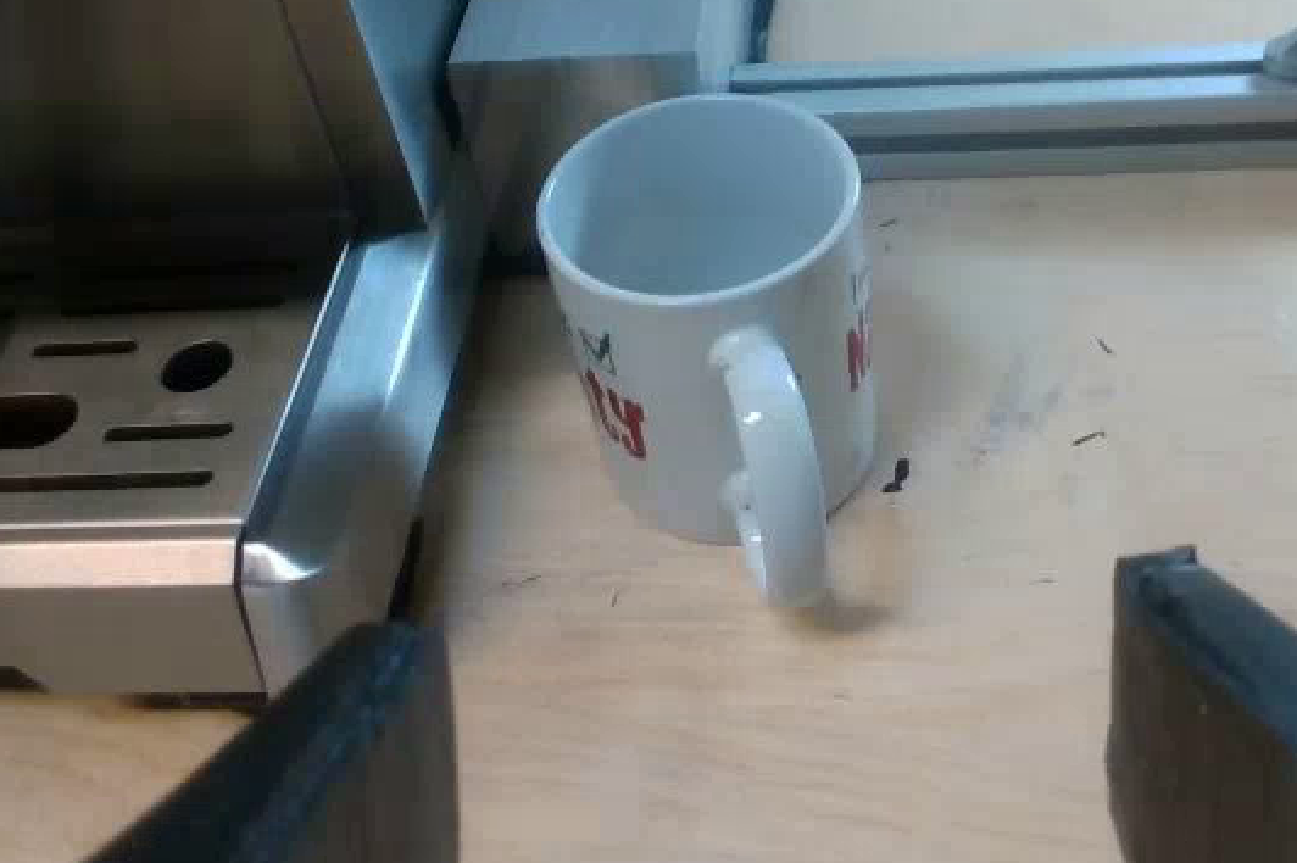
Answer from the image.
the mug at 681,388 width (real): 7.7 centimetres.
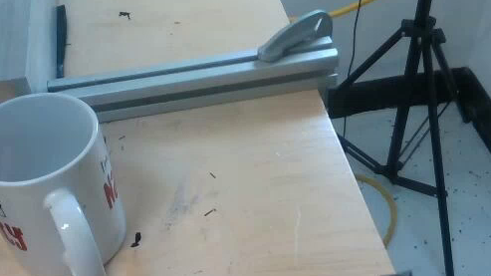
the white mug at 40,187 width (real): 7.7 centimetres.
